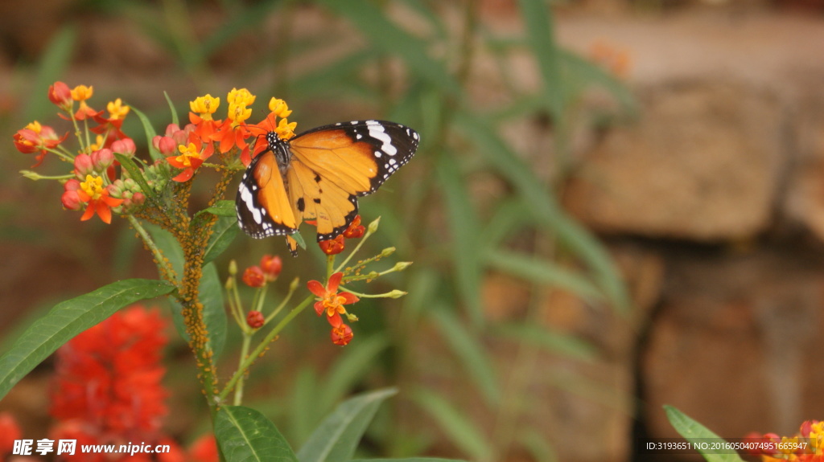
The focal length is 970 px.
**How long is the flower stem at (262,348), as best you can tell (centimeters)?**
I'd put the flower stem at (262,348) at 4.7cm.

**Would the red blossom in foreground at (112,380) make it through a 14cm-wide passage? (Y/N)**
Y

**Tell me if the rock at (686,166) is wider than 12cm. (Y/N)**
Y

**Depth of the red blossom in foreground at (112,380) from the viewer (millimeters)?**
Roughly 451mm.

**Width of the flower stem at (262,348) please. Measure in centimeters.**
Around 0.3cm across.

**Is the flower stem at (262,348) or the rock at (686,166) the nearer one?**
That's the flower stem.

